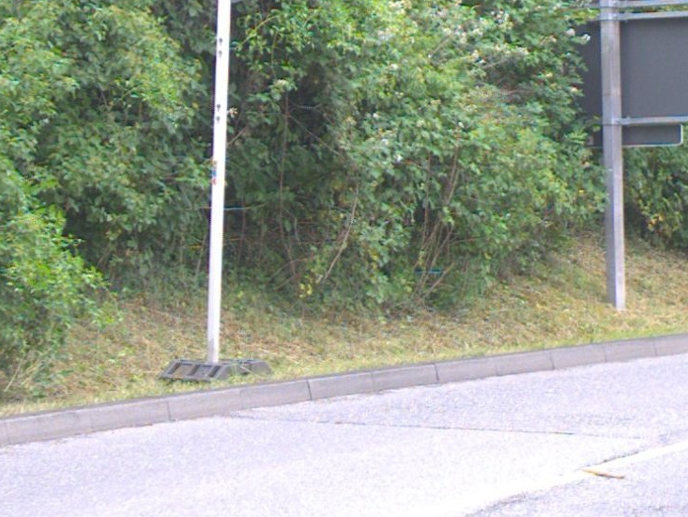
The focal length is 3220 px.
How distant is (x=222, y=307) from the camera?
24.1 m

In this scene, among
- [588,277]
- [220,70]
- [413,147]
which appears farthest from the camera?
[588,277]

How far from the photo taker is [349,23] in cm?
2386

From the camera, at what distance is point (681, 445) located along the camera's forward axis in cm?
1805

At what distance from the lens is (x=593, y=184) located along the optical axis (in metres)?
28.0

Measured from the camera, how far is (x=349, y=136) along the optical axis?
25.0m

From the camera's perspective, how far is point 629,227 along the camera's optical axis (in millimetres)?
31999

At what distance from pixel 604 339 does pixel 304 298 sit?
7.90ft

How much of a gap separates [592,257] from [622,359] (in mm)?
5749

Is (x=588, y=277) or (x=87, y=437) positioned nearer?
(x=87, y=437)

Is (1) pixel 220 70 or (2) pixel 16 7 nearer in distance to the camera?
(2) pixel 16 7

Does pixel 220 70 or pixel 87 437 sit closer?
pixel 87 437

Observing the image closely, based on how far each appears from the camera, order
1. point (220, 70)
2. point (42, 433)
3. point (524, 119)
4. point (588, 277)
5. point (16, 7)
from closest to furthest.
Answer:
point (42, 433) → point (16, 7) → point (220, 70) → point (524, 119) → point (588, 277)

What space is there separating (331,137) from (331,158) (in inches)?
30.7

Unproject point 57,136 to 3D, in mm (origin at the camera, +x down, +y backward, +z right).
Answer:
(-799, -21175, -1892)

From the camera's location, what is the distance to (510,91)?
27320mm

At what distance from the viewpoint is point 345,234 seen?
85.0 ft

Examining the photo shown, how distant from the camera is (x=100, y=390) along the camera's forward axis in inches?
801

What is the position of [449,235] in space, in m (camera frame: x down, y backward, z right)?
(-0.19, -27.15, 0.88)

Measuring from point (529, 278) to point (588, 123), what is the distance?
6.44 feet

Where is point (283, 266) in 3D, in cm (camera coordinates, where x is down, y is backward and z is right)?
(6, -2534, -47)

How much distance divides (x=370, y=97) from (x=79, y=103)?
4.25 meters

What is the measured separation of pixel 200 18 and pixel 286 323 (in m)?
2.55
